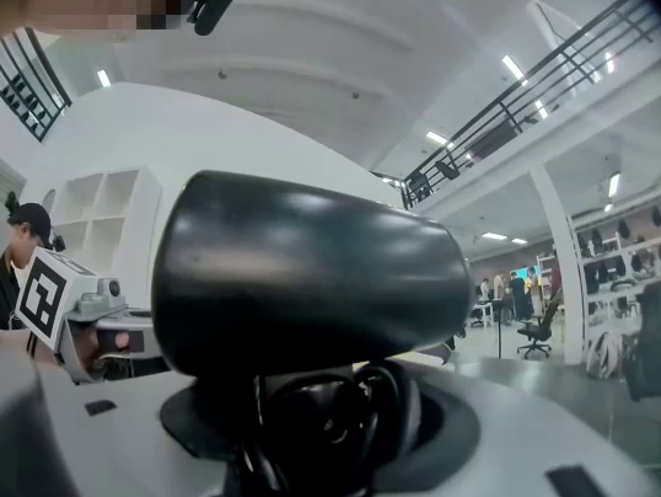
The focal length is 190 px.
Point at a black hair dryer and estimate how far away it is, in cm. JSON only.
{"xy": [310, 279], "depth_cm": 6.1}
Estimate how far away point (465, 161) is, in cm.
218.9
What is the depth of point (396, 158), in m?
4.298
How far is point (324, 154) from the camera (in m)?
1.371
